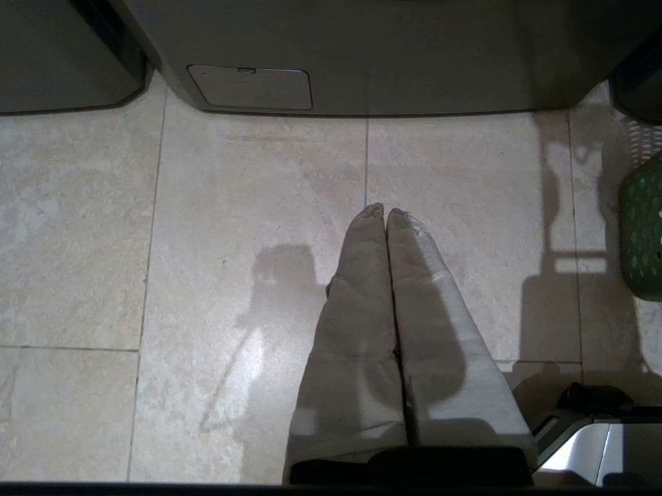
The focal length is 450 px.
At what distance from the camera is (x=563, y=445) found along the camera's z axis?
43.3cm

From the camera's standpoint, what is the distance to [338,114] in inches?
28.95

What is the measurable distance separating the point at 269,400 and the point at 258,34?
512mm

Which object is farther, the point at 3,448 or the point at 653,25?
the point at 3,448

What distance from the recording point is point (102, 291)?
72.8 centimetres

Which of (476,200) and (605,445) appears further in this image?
(476,200)

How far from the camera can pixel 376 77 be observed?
2.044 feet

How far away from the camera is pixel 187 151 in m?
0.762

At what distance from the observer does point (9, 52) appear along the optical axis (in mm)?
603

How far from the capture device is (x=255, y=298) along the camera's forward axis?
721 millimetres

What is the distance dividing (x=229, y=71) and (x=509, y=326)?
0.556m

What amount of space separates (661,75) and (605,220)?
221 mm

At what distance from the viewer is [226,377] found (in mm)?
705

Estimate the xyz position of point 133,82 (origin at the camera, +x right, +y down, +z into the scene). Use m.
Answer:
(-0.316, -0.265, 0.735)

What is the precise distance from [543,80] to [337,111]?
305 millimetres

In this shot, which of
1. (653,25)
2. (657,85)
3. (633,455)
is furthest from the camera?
(657,85)

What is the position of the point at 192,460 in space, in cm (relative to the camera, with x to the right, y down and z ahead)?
(-21.0, 32.2, 68.8)

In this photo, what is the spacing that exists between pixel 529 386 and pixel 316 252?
1.275ft

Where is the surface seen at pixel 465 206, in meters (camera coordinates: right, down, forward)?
(0.216, -0.068, 0.729)

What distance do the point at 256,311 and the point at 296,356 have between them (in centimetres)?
9.5

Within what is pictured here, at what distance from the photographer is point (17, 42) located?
582 mm

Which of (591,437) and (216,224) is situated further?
(216,224)

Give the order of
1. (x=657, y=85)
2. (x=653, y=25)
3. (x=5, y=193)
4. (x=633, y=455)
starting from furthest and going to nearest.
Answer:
1. (x=5, y=193)
2. (x=657, y=85)
3. (x=653, y=25)
4. (x=633, y=455)
